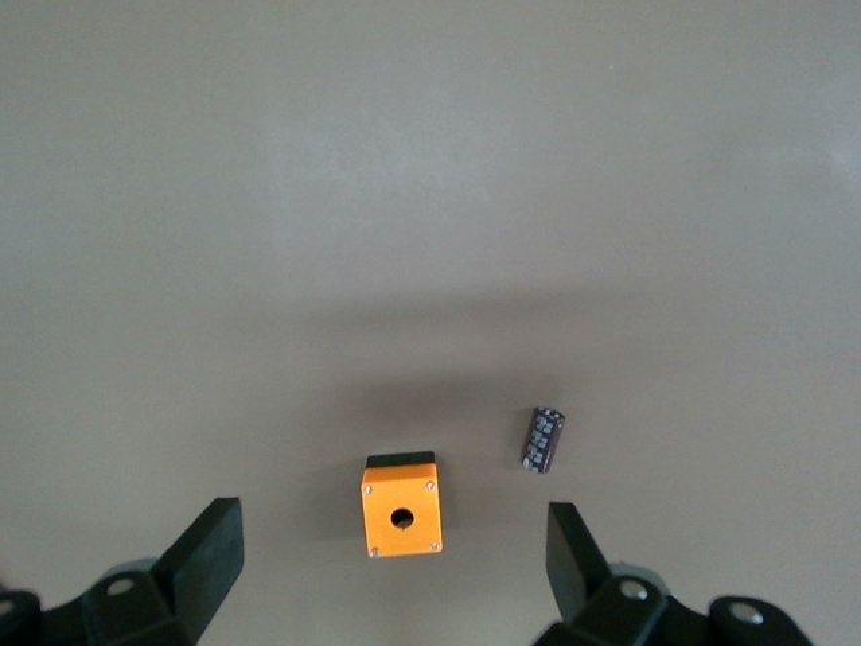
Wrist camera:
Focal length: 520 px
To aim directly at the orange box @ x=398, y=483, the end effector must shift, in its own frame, down.
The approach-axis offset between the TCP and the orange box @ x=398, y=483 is 31.6cm.
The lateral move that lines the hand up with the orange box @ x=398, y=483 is 1.9cm to the left.
